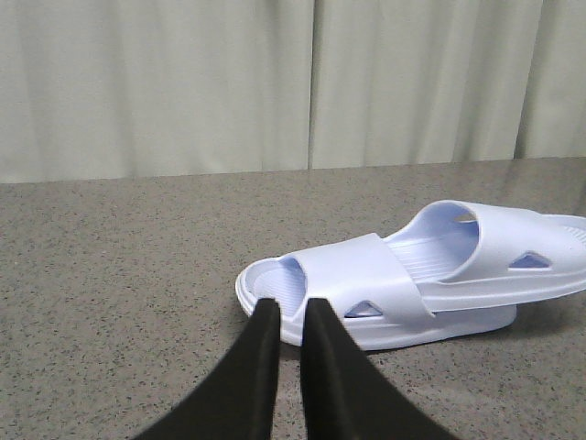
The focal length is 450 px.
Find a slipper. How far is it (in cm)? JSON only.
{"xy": [452, 275], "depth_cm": 32.6}
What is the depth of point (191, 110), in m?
0.596
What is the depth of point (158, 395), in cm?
28.9
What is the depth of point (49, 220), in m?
0.481
